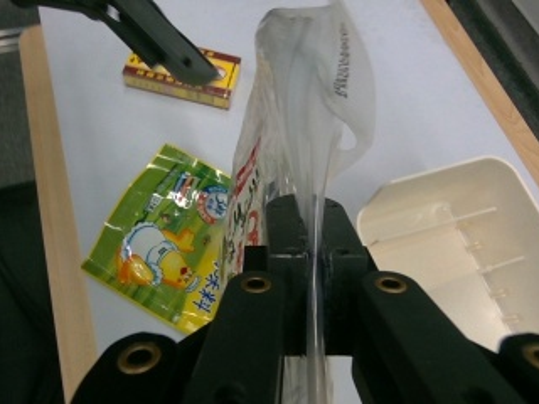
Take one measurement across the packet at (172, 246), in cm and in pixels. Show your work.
Real size: about 14.3 cm
Edge pixels: (138, 303), (218, 170)
Size in pixels = sqrt((218 - 138)^2 + (303 - 170)^2) = 155 px
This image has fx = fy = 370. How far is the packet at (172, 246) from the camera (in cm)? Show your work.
Distance = focal length * real size / size in pixels = 370 * 14.3 / 155 = 34.1 cm
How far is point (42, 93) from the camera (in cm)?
41.7
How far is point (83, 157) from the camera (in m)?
0.377
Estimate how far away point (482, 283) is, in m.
0.366
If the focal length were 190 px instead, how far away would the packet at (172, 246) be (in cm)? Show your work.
Distance = focal length * real size / size in pixels = 190 * 14.3 / 155 = 17.5 cm
